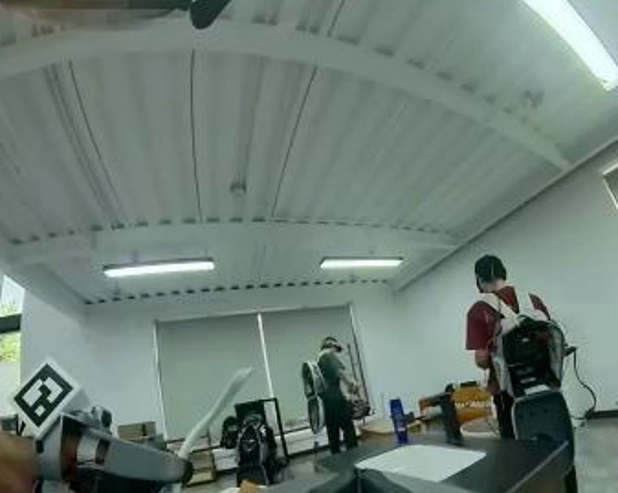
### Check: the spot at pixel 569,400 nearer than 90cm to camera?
No

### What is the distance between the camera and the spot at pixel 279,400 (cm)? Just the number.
415.5

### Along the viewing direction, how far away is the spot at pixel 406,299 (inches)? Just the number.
206.3

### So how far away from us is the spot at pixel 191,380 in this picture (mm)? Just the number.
4038

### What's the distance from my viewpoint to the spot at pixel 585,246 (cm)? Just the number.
222.8

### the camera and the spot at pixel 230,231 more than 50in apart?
Yes

